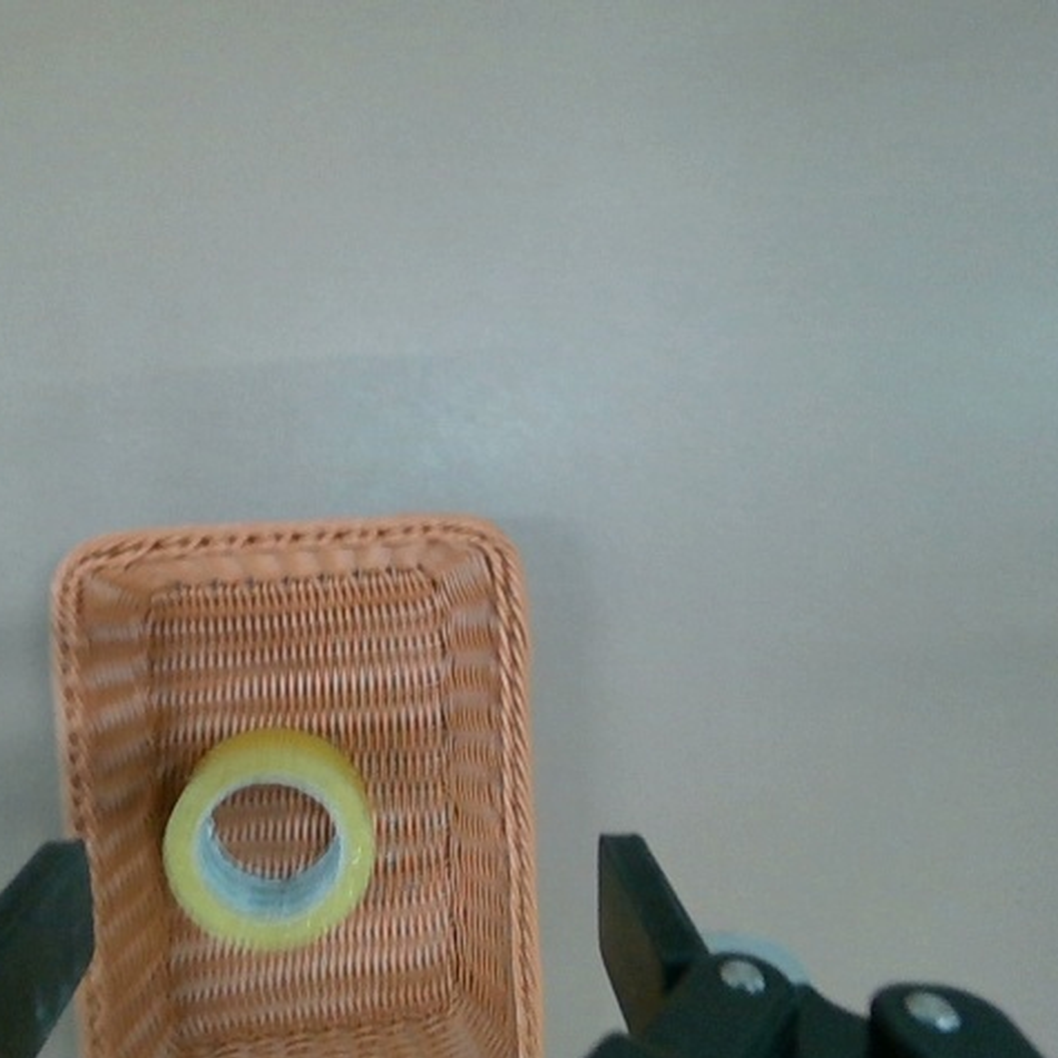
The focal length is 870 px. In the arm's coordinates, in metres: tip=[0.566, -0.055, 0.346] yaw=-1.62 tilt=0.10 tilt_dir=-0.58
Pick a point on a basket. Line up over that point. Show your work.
Basket: at (368, 635)
Where the gripper would land: (348, 624)
Gap right in the image ≈ 0.012 m
Gap up in the image ≈ -0.007 m
Image right, in the arm's axes = (cos(yaw), sin(yaw)) = (cos(-1.62), sin(-1.62)) = (-0.049, -0.999)
Image up, in the arm's axes = (-sin(yaw), cos(yaw)) = (0.999, -0.049)
Move = gap right × image right + gap up × image up = 0.012 × (-0.049, -0.999) + (-0.007) × (0.999, -0.049) = (-0.008, -0.012) m
Target = tip + move = (0.566, -0.055) + (-0.008, -0.012) = (0.558, -0.067) m
Distance to move = √((-0.008)² + (-0.012)²) = 0.014 m
Already lined up (within 0.02 m)? 0.014 < 0.02, so yes
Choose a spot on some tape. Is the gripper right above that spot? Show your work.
Tape: at (255, 912)
Where the gripper would land: (348, 624)
Gap right in the image ≈ -0.053 m
Gap up in the image ≈ -0.152 m
Image right, in the arm's axes = (cos(yaw), sin(yaw)) = (cos(-1.62), sin(-1.62)) = (-0.049, -0.999)
Image up, in the arm's axes = (-sin(yaw), cos(yaw)) = (0.999, -0.049)
Move = gap right × image right + gap up × image up = -0.053 × (-0.049, -0.999) + (-0.152) × (0.999, -0.049) = (-0.149, 0.060) m
Target = tip + move = (0.566, -0.055) + (-0.149, 0.060) = (0.417, 0.005) m
Distance to move = √((-0.149)² + 0.060²) = 0.161 m
Lined up (within 0.02 m)? 0.161 ≥ 0.02, so no
